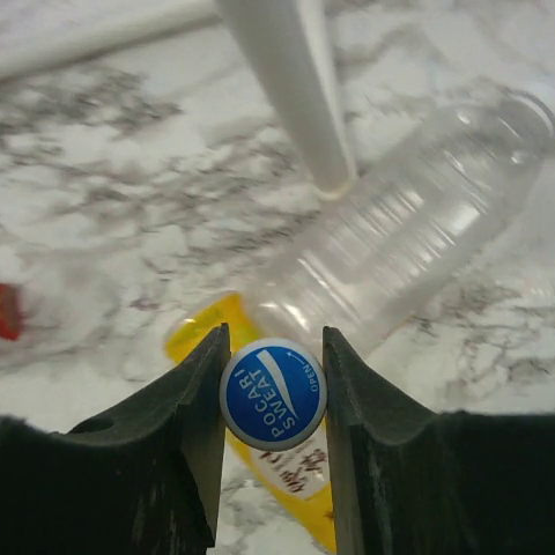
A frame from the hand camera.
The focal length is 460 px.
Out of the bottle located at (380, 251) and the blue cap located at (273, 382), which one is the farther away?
the bottle
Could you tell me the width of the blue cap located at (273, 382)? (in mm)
29 mm
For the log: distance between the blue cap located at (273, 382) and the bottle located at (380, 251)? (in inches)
6.3 in
